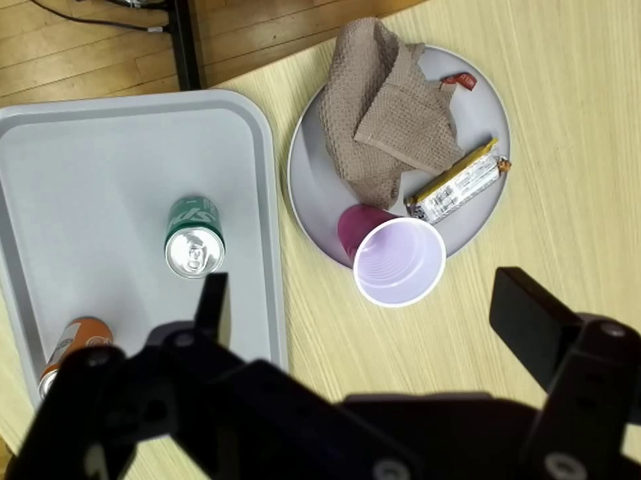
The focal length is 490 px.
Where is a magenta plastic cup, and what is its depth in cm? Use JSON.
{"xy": [392, 257], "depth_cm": 54.0}
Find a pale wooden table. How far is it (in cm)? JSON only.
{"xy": [592, 166], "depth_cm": 60.5}
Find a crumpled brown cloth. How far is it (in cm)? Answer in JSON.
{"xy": [394, 113], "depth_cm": 47.3}
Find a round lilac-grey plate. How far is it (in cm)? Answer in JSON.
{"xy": [479, 124], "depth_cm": 55.7}
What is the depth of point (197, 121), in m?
0.52
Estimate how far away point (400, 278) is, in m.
0.52
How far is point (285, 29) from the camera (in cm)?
119.4
